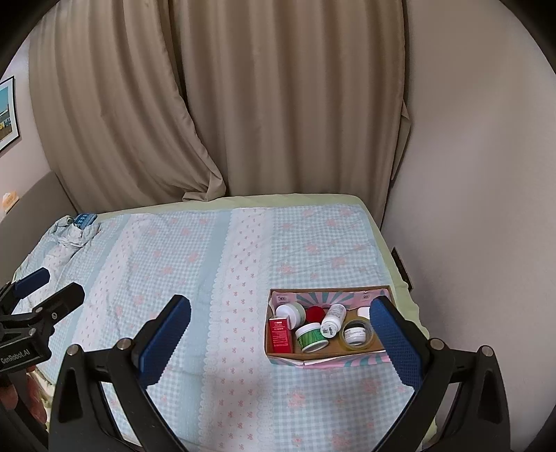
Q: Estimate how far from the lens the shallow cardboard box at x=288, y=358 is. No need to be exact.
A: 0.40 m
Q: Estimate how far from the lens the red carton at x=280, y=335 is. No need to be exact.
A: 0.44 m
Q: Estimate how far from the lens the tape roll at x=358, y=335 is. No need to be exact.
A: 0.44 m
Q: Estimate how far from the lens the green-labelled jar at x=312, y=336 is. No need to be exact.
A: 0.44 m
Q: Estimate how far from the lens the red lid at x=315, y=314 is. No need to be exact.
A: 0.50 m
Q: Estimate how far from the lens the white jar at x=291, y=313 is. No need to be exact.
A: 0.48 m
